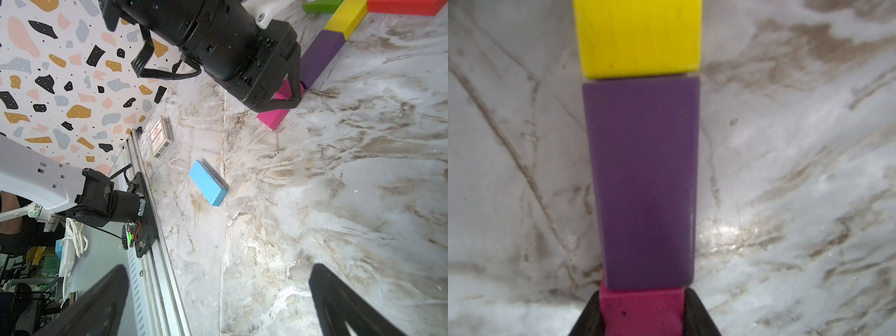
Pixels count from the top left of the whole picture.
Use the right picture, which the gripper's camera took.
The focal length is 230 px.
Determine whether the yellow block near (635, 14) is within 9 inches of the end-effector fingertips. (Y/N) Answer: Y.
